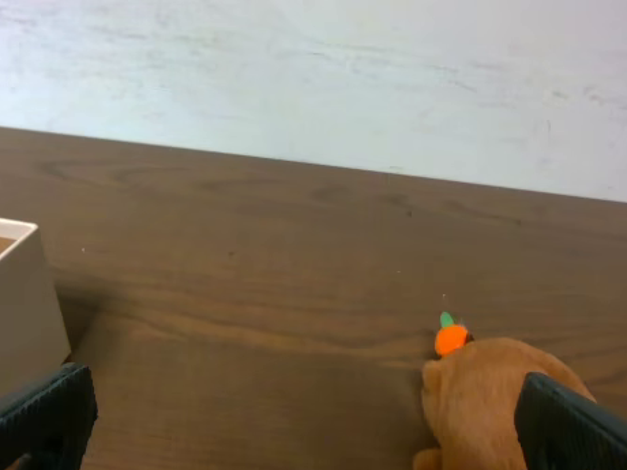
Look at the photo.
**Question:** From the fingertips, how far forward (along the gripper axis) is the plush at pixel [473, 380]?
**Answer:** 0.102 metres

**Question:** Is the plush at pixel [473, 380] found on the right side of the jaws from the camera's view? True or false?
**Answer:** True

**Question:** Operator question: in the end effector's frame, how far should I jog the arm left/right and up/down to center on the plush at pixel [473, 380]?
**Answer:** 0.088 metres right, 0.084 metres down

